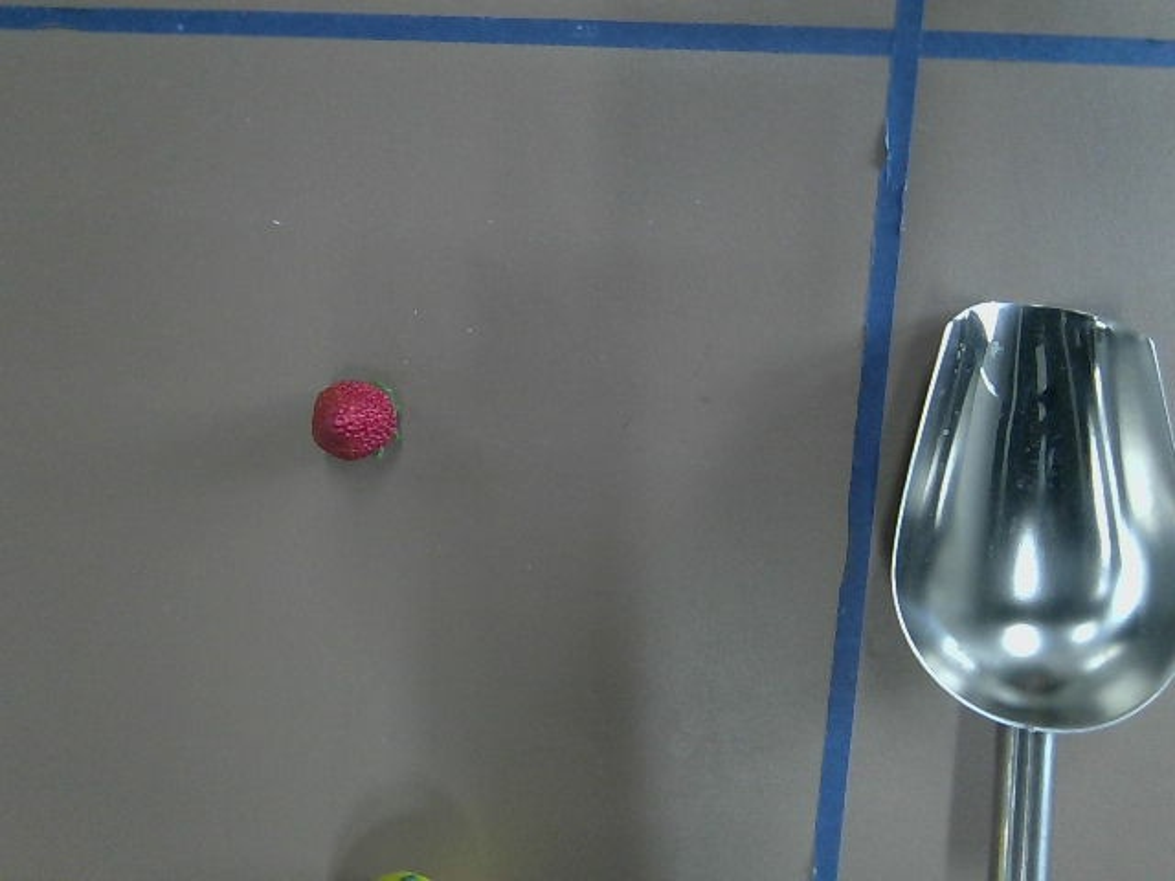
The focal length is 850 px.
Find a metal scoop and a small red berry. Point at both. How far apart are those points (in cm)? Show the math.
Metal scoop: pixel (1038, 514), depth ≈ 30.1 cm
Small red berry: pixel (355, 421), depth ≈ 32.2 cm
Gap in the image plane ≈ 25.0 cm
Depth gap = 32.2 − 30.1 = 2.1 cm
Straight-line distance = √(gap in the image plane² + depth gap²) = √(25.0² + 2.1²) = 25.1 cm
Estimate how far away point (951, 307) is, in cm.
31.8
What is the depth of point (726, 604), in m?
0.334
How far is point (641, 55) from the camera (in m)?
0.325
